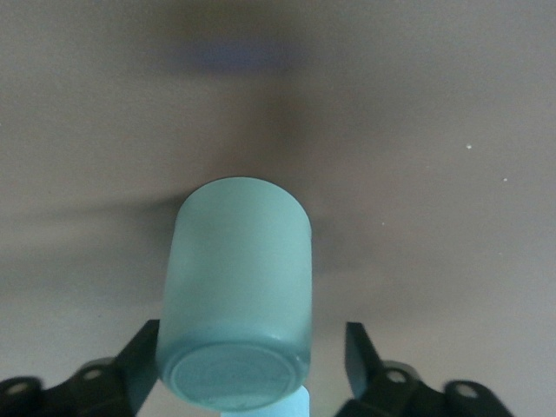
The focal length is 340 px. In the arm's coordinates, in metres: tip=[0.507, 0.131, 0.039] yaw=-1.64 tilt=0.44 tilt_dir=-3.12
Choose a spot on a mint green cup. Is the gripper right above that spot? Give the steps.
Mint green cup: pixel (234, 347)
Where the gripper would land: (258, 332)
Offset right in the picture ~ -0.006 m
Offset up in the picture ~ 0.043 m, ignoring height (the point only appears below the landing spot because of the viewpoint)
Picture right, in the arm's axes = (cos(yaw), sin(yaw)) = (cos(-1.64), sin(-1.64)) = (-0.069, -0.998)
Picture up, in the arm's axes = (-sin(yaw), cos(yaw)) = (0.998, -0.069)
Move = offset right * picture right + offset up * picture up = -0.006 * (-0.069, -0.998) + 0.043 * (0.998, -0.069) = (0.043, 0.003) m
New position = tip + move = (0.507, 0.131) + (0.043, 0.003) = (0.550, 0.134) m
Length of the move = sqrt(0.043**2 + 0.003**2) = 0.043 m
Lined up (within 0.02 m)? 0.043 >= 0.02, so no
